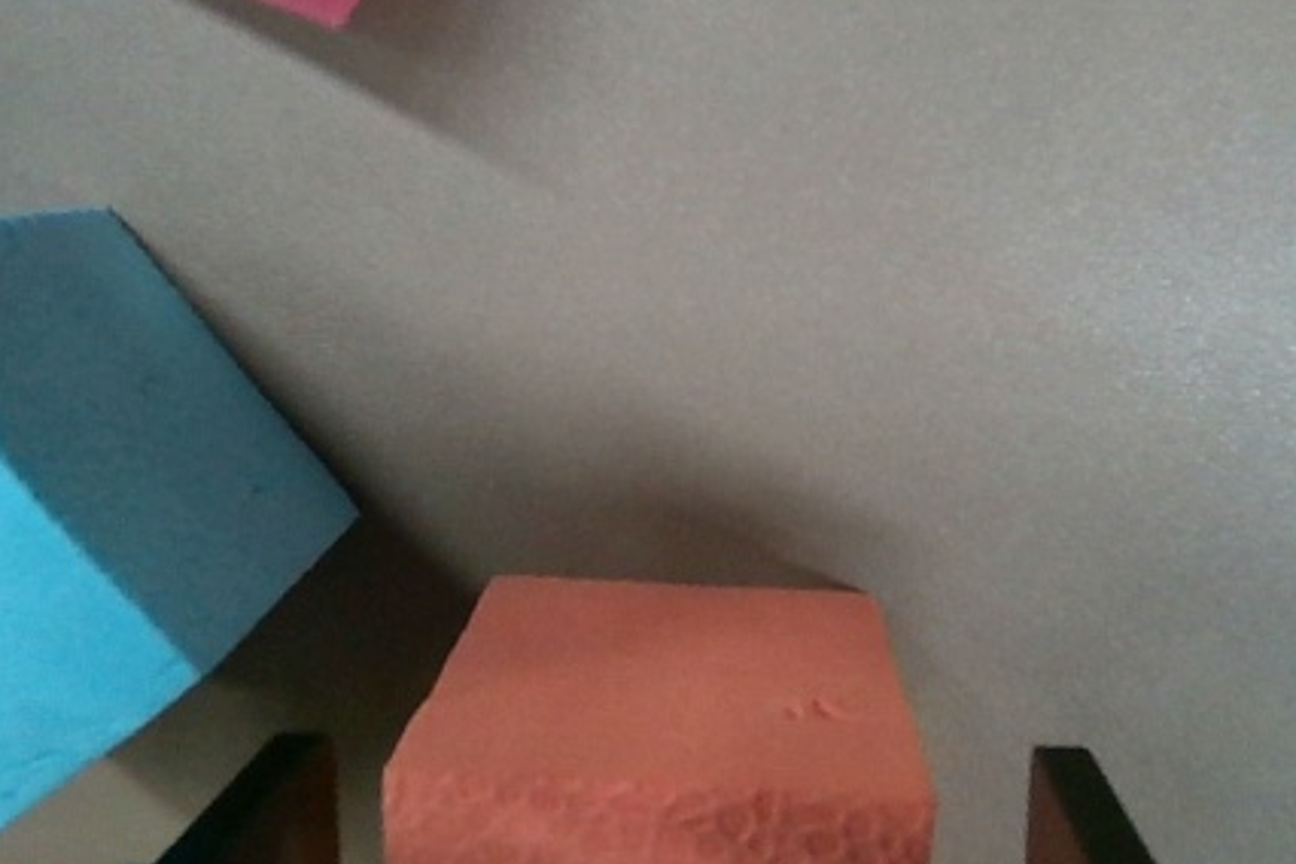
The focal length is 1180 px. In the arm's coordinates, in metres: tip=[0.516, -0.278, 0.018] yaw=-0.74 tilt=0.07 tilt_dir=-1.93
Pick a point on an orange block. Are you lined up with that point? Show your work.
Orange block: at (661, 838)
Going straight down, the gripper lands at: (684, 805)
Error right in the picture: about -0.001 m
Error up in the picture: about 0.017 m (as if seen from straight overhead; perspective puts the point's pixel below the landing spot)
Picture right, in the arm's axes = (cos(yaw), sin(yaw)) = (cos(-0.74), sin(-0.74)) = (0.738, -0.674)
Picture up, in the arm's axes = (-sin(yaw), cos(yaw)) = (0.674, 0.738)
Move = error right * picture right + error up * picture up = -0.001 * (0.738, -0.674) + 0.017 * (0.674, 0.738) = (0.011, 0.013) m
Goal = tip + move = (0.516, -0.278) + (0.011, 0.013) = (0.527, -0.265) m
Length of the move = sqrt(0.011^2 + 0.013^2) = 0.017 m
Lined up (within 0.02 m)? 0.017 < 0.02, so yes
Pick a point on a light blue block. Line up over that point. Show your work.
Light blue block: at (4, 533)
Going straight down, the gripper lands at: (684, 805)
Error right in the picture: about -0.068 m
Error up in the picture: about 0.052 m
Picture right, in the arm's axes = (cos(yaw), sin(yaw)) = (cos(-0.74), sin(-0.74)) = (0.738, -0.674)
Picture up, in the arm's axes = (-sin(yaw), cos(yaw)) = (0.674, 0.738)
Move = error right * picture right + error up * picture up = -0.068 * (0.738, -0.674) + 0.052 * (0.674, 0.738) = (-0.015, 0.084) m
Goal = tip + move = (0.516, -0.278) + (-0.015, 0.084) = (0.501, -0.194) m
Length of the move = sqrt((-0.015)^2 + 0.084^2) = 0.085 m
Lined up to begin with (within 0.02 m)? 0.085 >= 0.02, so no
